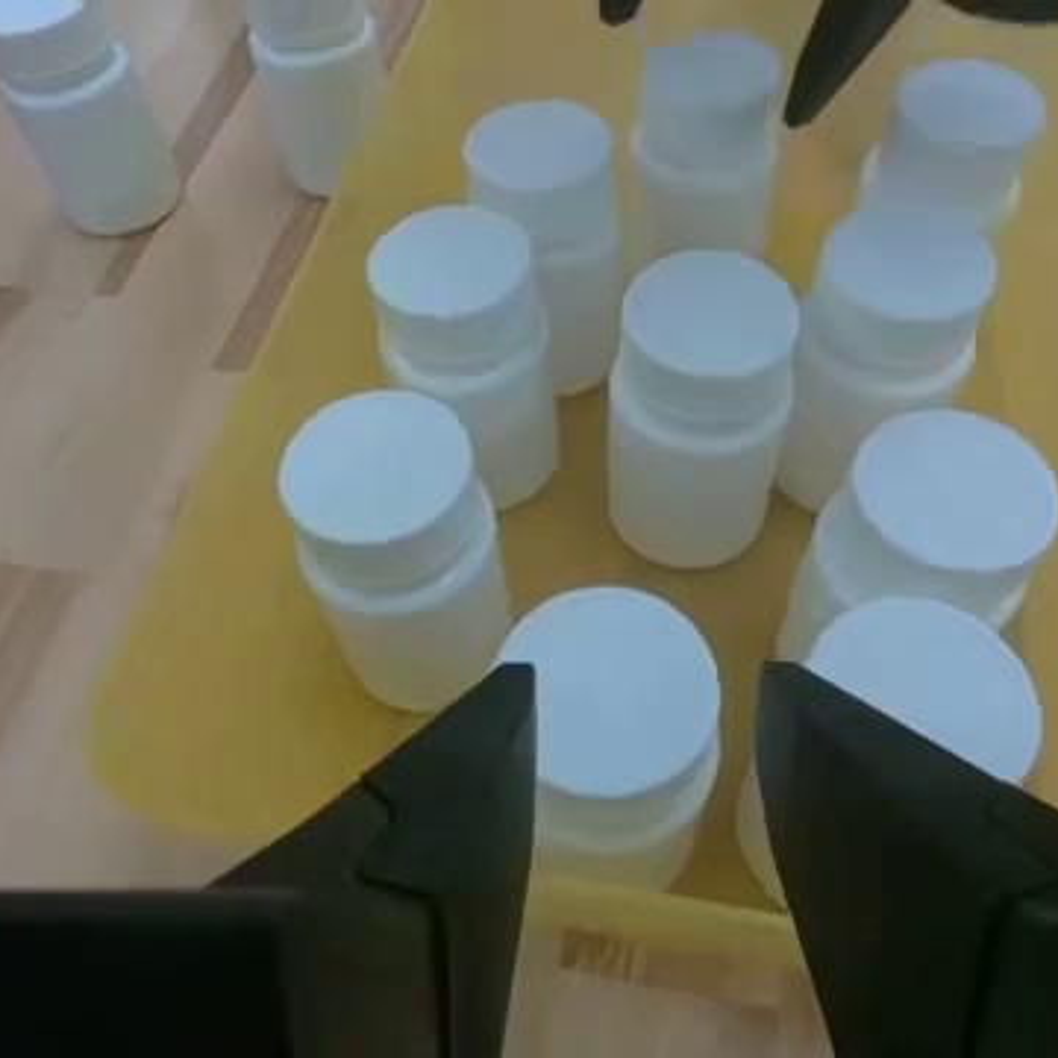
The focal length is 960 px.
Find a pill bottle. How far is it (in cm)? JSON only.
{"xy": [451, 263], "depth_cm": 20.3}
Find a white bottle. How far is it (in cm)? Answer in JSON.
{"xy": [60, 63], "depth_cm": 27.7}
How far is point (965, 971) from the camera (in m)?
0.062
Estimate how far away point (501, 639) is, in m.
0.213
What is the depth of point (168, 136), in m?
0.354
